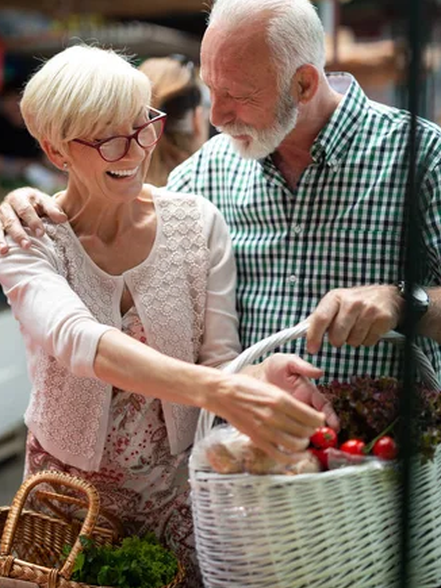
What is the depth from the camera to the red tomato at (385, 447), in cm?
122.9
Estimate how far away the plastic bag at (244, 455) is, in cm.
119.2
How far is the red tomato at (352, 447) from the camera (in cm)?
124.8
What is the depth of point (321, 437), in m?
1.241
